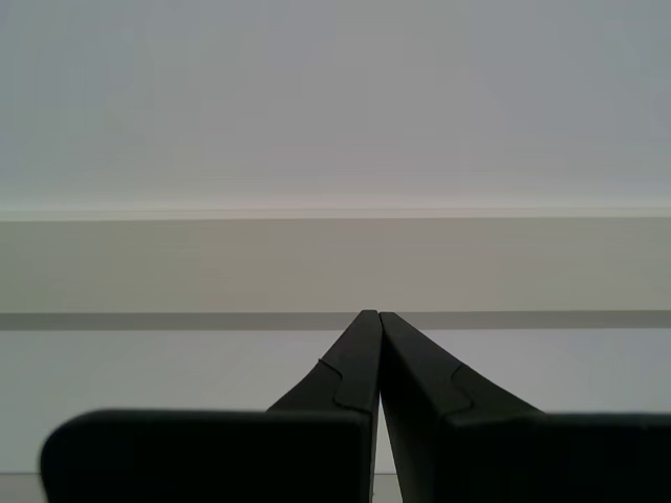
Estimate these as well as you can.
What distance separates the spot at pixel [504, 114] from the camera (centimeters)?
35.5 centimeters
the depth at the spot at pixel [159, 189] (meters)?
0.380 meters
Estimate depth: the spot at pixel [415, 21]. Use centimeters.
33.7 centimeters
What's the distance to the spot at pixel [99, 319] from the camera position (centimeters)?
41.3 centimeters
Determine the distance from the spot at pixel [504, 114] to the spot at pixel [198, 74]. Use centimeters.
26.5 centimeters
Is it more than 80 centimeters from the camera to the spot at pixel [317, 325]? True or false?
false
